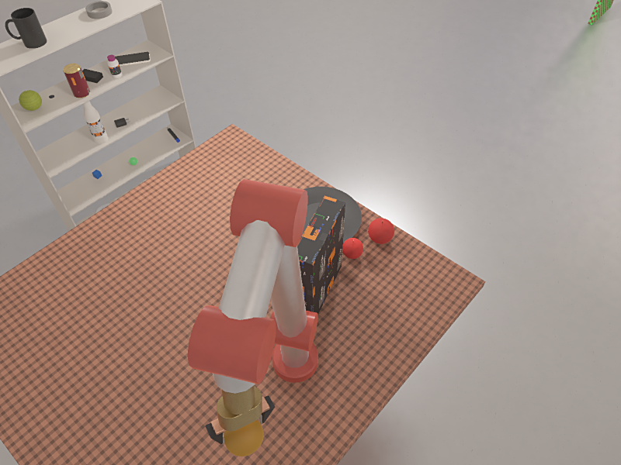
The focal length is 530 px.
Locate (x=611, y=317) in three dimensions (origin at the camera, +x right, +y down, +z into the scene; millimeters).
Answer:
(1307, 369, 2298)

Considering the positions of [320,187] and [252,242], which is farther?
[320,187]

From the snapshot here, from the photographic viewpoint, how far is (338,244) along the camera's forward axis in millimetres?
1382

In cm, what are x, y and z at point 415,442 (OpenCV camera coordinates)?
(39.2, 78.5, 197.0)

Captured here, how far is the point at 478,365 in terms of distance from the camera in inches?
85.14

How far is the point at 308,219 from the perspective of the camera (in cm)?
162.9

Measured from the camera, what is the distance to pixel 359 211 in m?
1.623

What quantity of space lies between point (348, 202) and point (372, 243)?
165 millimetres

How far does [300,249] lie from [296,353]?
24.3 cm

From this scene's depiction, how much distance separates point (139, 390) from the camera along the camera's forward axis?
1.291 metres

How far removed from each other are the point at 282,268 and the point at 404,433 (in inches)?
54.13

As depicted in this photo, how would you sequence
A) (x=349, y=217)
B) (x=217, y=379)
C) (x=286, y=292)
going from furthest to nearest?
(x=349, y=217), (x=286, y=292), (x=217, y=379)

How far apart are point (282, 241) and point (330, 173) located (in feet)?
7.025

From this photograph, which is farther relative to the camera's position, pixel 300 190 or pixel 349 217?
pixel 349 217

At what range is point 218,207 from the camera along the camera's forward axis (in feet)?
5.480

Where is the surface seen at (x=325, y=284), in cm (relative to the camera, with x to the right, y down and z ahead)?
(4.0, 13.8, 139.2)

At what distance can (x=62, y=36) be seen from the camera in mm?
1970

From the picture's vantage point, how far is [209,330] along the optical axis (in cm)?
68.7

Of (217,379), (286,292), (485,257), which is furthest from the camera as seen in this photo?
(485,257)

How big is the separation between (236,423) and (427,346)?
0.683m

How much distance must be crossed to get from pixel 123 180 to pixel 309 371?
1.621 m

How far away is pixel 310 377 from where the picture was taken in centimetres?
130.8

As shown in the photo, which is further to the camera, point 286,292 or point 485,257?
point 485,257
